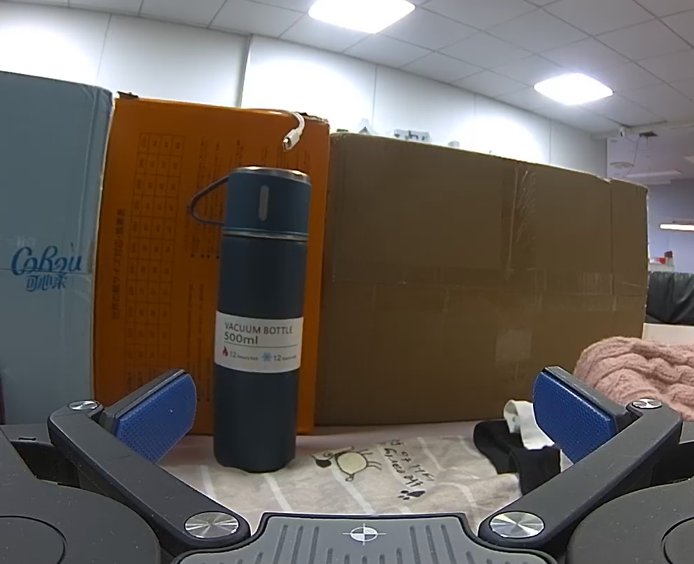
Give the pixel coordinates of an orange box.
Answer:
[155, 268]

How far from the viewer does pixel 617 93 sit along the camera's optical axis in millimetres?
4194

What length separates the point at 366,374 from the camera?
0.483m

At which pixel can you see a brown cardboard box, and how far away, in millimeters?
[482,283], 510 millimeters

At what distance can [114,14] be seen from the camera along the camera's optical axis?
3332 millimetres

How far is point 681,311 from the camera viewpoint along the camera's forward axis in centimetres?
164.4

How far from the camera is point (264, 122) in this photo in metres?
0.414

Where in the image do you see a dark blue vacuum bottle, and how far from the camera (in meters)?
(260,318), 0.357 meters

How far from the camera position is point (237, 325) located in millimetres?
359

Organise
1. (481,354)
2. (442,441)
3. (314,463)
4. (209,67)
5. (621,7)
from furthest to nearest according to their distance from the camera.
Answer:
(209,67)
(621,7)
(481,354)
(442,441)
(314,463)

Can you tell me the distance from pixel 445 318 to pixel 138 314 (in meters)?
0.285

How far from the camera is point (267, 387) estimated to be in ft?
1.179

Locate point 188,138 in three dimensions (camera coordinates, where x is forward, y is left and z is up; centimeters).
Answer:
(40.6, 13.3, 11.7)

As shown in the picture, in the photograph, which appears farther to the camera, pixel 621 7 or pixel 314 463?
pixel 621 7

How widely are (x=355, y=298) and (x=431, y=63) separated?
13.925 feet

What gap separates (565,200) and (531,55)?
3.862 metres

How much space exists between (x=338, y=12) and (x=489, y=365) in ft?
11.475

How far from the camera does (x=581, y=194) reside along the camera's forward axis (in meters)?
0.543

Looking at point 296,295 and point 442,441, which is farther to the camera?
point 442,441

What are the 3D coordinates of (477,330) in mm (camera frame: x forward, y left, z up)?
(511, -131, -50)
